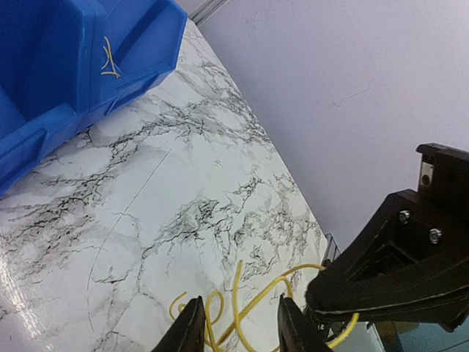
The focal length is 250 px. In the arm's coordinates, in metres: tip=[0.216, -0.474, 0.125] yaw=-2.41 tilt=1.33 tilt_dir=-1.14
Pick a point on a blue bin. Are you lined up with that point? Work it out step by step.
Blue bin: at (56, 92)
Spot straight below the gripper: (123, 324)
Gap right in the picture ~ -0.122 m
Gap up in the picture ~ 0.107 m
Picture right, in the arm's axes = (cos(yaw), sin(yaw)) = (cos(-2.41), sin(-2.41)) = (-0.744, -0.668)
Picture up, in the arm's axes = (-sin(yaw), cos(yaw)) = (0.668, -0.744)
Move = gap right * picture right + gap up * picture up = -0.122 * (-0.744, -0.668) + 0.107 * (0.668, -0.744) = (0.162, 0.002) m
Target = tip + move = (0.216, -0.474) + (0.162, 0.002) = (0.378, -0.472) m
Length of the move = sqrt(0.162**2 + 0.002**2) = 0.162 m
Lined up (within 0.02 m)? 0.162 >= 0.02, so no
